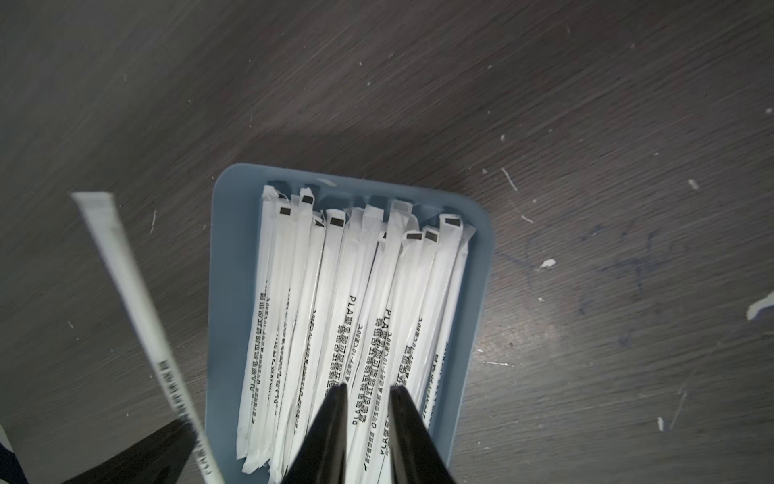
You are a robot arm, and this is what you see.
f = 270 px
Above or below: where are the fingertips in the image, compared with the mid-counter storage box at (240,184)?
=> Below.
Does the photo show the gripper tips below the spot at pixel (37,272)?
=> Yes.
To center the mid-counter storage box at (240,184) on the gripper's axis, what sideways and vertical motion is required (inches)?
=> Left: 3.9 inches / up: 1.5 inches.
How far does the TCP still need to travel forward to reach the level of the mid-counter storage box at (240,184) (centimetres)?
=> 12.6 centimetres.
